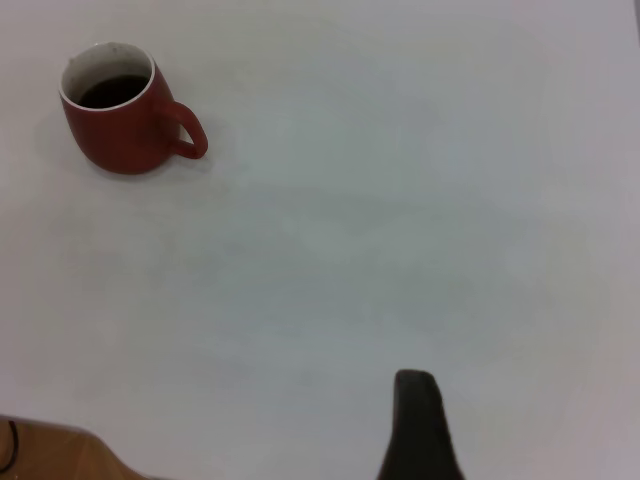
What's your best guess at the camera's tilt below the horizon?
60°
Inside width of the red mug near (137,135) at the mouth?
8.4 cm
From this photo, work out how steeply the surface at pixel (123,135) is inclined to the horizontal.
89°
